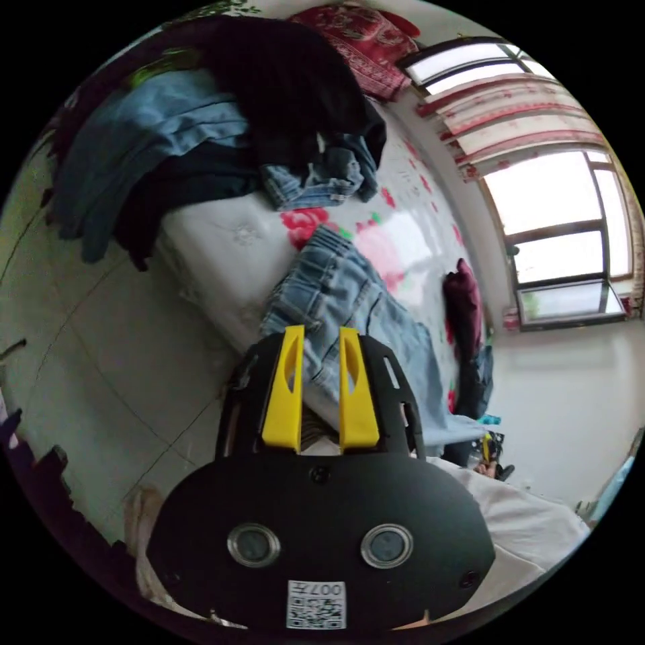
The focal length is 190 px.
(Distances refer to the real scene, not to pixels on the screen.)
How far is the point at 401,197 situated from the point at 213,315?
71.1 cm

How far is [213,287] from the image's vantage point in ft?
0.732

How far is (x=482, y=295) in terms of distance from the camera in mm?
1570

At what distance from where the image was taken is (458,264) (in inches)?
27.41

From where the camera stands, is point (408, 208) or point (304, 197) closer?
point (304, 197)

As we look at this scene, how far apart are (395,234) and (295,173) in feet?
1.130

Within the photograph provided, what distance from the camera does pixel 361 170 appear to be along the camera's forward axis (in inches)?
12.84

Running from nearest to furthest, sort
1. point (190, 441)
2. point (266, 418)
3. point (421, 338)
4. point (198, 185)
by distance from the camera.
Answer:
point (266, 418) → point (198, 185) → point (421, 338) → point (190, 441)

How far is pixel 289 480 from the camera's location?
4.4 centimetres

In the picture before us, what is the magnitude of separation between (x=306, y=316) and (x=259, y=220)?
162mm

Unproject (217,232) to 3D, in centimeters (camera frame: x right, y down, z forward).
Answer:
(-14.0, -12.5, 20.6)

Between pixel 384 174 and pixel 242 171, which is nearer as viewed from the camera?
pixel 242 171

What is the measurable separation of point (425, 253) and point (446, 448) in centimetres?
85.3

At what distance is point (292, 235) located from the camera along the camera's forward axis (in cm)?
27.4

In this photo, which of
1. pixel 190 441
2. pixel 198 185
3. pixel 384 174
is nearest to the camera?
pixel 198 185

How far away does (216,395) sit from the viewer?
79.7cm

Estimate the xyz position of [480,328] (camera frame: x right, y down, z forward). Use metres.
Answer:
(0.738, -0.002, 0.719)

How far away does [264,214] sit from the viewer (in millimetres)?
245

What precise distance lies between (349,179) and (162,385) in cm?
103.3

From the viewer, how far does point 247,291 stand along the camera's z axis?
9.14 inches

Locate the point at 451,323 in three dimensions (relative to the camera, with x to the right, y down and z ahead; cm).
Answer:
(56.4, -2.2, 72.8)

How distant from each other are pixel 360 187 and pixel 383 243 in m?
0.152

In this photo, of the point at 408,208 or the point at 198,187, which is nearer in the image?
the point at 198,187
